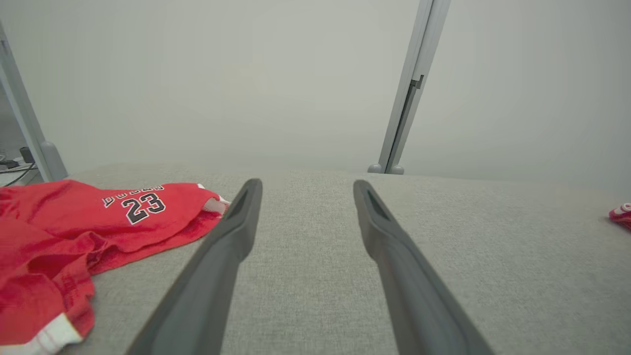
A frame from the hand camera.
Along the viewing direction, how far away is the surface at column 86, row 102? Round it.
62 cm

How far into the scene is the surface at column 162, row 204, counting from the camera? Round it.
27 cm

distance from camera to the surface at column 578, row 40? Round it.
56 cm

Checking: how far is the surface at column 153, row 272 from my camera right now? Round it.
21 cm

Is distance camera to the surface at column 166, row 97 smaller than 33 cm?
No

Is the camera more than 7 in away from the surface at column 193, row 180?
Yes

